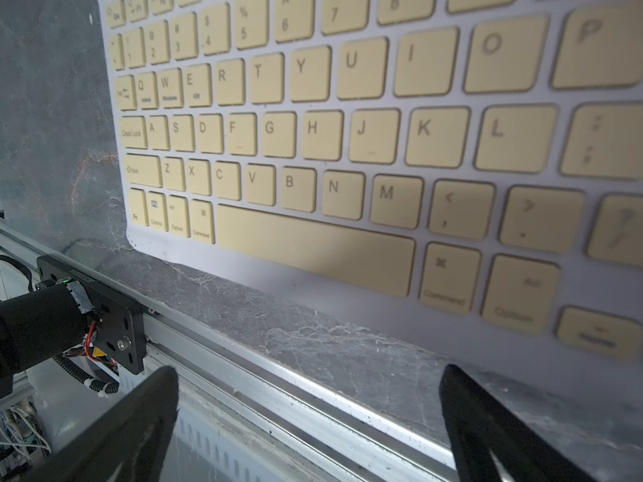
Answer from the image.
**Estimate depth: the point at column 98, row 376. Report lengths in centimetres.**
32.0 centimetres.

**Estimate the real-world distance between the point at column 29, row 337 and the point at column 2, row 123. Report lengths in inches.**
9.9 inches.

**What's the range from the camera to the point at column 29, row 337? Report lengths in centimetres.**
22.1 centimetres.

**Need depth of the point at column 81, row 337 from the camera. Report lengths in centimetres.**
25.8 centimetres.

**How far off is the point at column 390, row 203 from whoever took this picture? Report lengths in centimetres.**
8.7 centimetres.

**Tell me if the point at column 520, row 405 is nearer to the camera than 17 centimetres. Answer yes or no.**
Yes.

